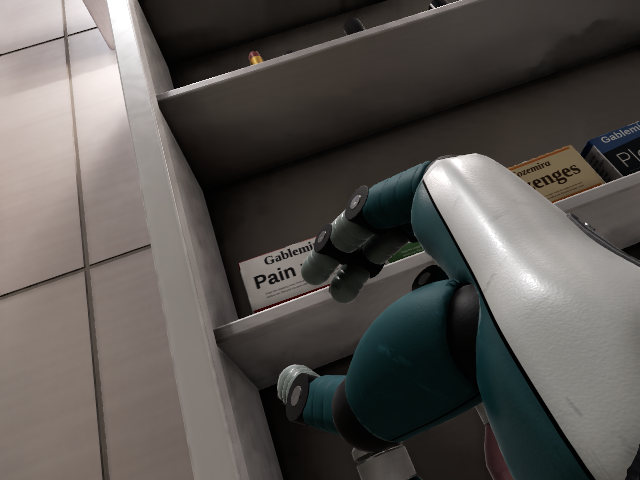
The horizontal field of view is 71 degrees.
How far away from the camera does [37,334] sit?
16.34 inches

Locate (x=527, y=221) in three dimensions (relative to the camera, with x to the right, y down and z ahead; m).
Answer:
(0.046, -0.004, 0.098)

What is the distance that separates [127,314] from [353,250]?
0.305 m

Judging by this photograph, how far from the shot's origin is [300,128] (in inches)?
17.73

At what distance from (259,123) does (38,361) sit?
29.5 cm

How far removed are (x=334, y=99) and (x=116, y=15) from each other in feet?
0.671

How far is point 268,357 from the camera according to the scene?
1.009 feet

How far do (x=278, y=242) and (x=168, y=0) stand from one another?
32.7 cm

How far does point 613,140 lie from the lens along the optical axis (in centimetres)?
33.8

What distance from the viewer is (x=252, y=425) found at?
11.33 inches

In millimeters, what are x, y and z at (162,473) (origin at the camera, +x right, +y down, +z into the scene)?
(-122, 180, 345)

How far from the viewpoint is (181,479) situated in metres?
0.342

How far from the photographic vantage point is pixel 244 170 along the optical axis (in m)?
0.471

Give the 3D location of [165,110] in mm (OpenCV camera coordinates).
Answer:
(-131, -110, 379)

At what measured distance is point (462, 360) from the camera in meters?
0.094

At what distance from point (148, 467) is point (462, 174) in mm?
346

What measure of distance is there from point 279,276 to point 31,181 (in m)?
0.383

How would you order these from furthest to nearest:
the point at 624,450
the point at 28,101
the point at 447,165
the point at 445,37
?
the point at 28,101 > the point at 445,37 > the point at 447,165 > the point at 624,450

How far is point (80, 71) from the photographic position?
0.611m

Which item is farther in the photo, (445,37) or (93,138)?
(93,138)

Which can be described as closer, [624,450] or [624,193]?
[624,450]

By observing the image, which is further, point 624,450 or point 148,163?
point 148,163

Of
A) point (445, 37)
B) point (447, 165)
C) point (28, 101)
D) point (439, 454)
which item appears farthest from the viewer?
point (28, 101)
